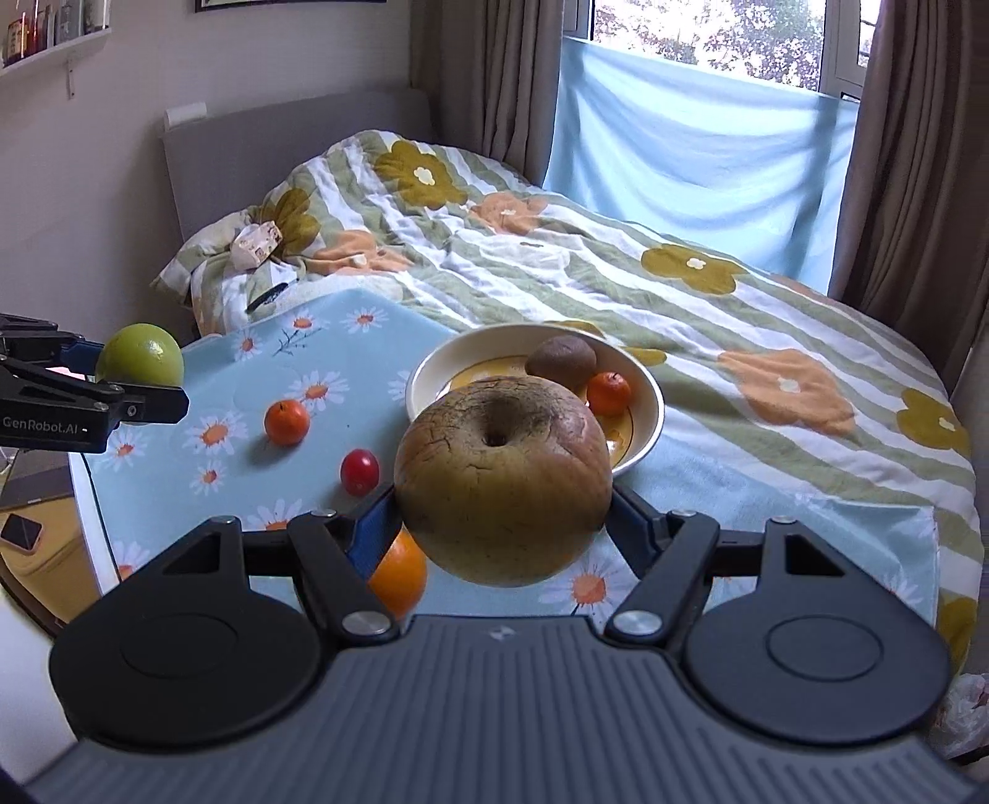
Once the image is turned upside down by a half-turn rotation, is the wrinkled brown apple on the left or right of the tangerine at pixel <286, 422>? left
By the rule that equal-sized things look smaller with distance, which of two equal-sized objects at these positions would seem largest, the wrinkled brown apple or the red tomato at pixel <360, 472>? the wrinkled brown apple
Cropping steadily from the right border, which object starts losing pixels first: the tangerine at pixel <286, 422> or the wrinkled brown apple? the wrinkled brown apple
